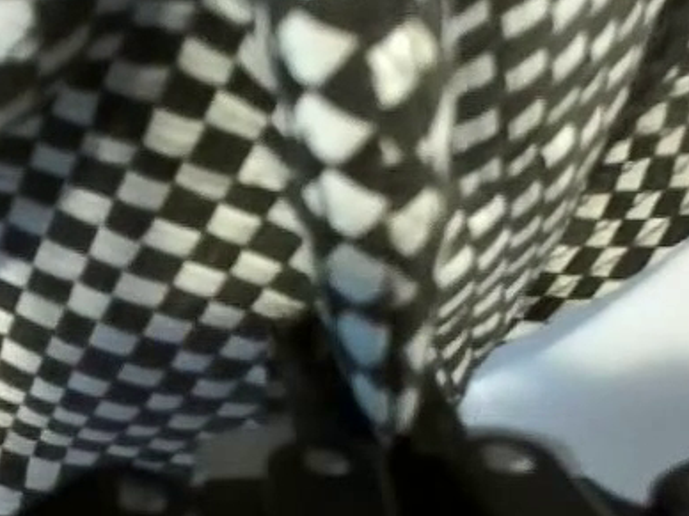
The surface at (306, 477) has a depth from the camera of 126 mm.
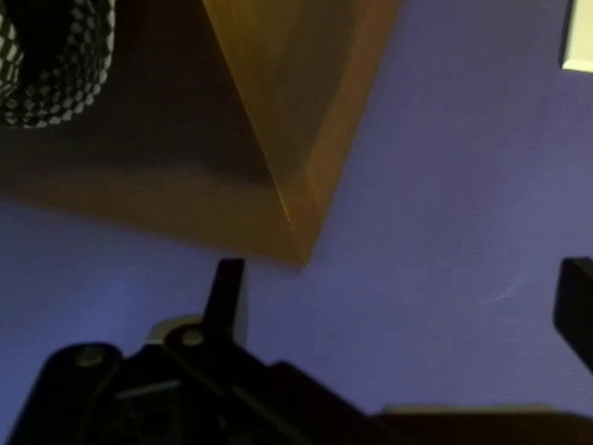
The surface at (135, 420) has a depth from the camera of 112 mm.
